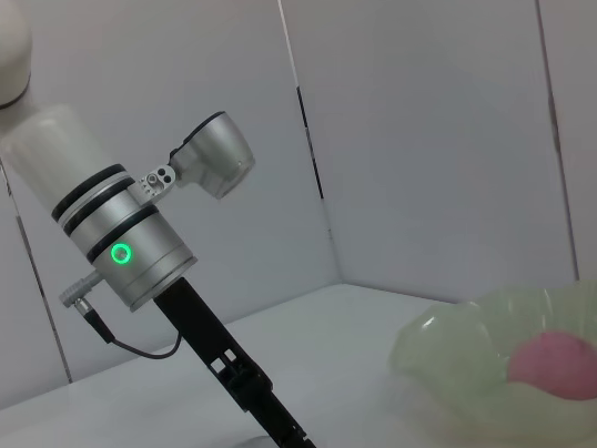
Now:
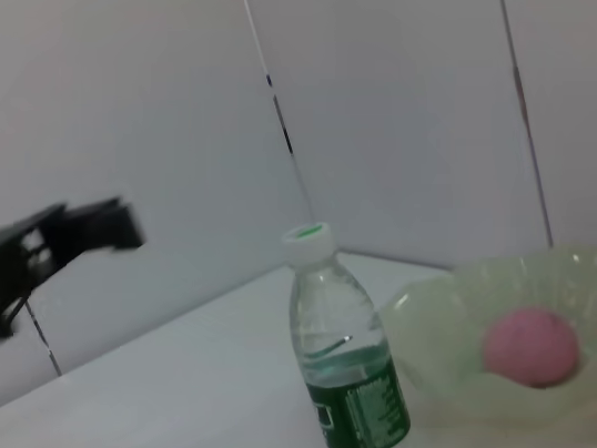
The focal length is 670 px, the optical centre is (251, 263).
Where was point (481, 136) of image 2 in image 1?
[512, 171]
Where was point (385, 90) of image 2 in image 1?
[418, 124]
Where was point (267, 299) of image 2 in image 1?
[284, 324]
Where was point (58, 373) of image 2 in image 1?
[69, 380]
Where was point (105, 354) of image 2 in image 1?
[118, 365]
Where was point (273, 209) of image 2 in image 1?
[295, 238]
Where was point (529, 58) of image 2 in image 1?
[566, 94]
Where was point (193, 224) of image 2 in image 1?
[216, 245]
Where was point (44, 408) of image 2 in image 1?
[54, 411]
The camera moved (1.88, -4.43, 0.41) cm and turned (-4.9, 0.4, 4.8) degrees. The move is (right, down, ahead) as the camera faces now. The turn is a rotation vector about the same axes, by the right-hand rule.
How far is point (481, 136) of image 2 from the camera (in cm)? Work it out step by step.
In image 1: (512, 171)
Lens distortion: small
Corrected for the turn = (512, 171) rotated by (4.9, -0.4, -4.8) degrees = (500, 90)
Parallax in y = 90 - 136 = -46 px
Pixels from centre = 90 - 263 = -173 px
Depth = (focal length · move down - pixels from centre · move ahead) / parallax = (670 · (-4.43) - (-173) · 0.41) / (-46) = (-2968.1 - (-70.93)) / (-46) = -2897.17 / (-46) = 63.0 cm
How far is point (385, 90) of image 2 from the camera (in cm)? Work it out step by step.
In image 1: (418, 124)
Lens distortion: small
Corrected for the turn = (418, 124) rotated by (4.9, -0.4, -4.8) degrees = (402, 50)
Parallax in y = 50 - 90 = -40 px
Pixels from centre = 50 - 263 = -213 px
Depth = (focal length · move down - pixels from centre · move ahead) / parallax = (670 · (-4.43) - (-213) · 0.41) / (-40) = (-2968.1 - (-87.33)) / (-40) = -2880.77 / (-40) = 72.0 cm
